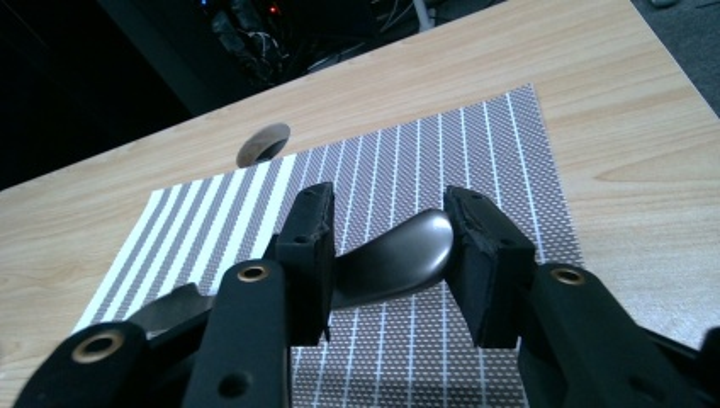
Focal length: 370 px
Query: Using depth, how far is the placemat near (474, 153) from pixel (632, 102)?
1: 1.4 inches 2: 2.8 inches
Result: 2
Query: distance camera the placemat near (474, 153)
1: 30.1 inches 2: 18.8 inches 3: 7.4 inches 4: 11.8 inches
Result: 3
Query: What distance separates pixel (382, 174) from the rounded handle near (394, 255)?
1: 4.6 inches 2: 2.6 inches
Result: 1
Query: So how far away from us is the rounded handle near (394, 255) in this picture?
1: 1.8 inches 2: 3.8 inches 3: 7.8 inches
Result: 2
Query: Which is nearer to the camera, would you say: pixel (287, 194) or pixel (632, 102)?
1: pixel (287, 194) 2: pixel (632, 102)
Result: 2
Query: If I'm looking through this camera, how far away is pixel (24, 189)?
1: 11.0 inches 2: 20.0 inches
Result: 2
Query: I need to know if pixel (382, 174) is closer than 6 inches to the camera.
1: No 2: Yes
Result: 1
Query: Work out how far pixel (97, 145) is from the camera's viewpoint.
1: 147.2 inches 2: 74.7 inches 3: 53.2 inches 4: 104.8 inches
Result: 3
